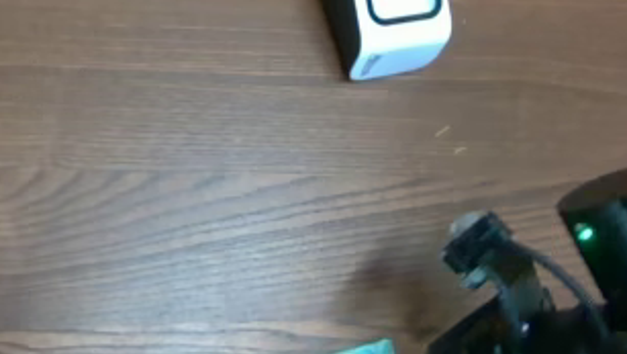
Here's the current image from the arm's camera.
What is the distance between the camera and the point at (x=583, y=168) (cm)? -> I'd say 66.9 cm.
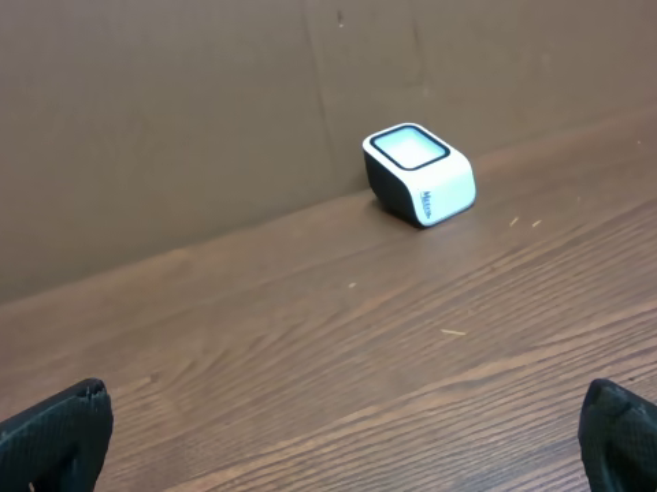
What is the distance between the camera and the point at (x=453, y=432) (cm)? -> I'd say 27.5 cm.
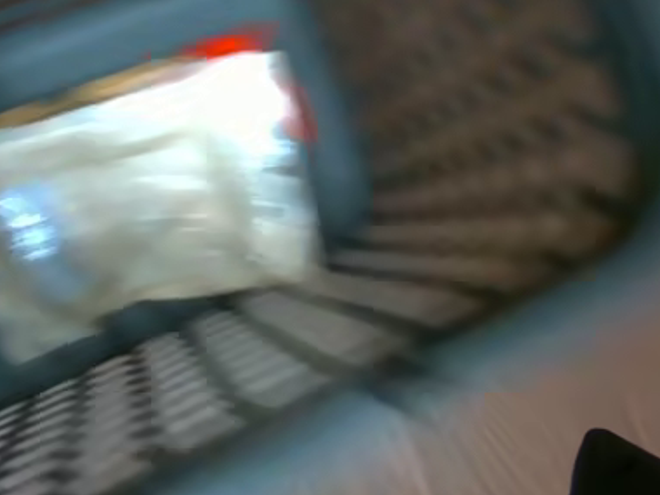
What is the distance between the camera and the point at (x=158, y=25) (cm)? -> I'd say 40.2 cm.
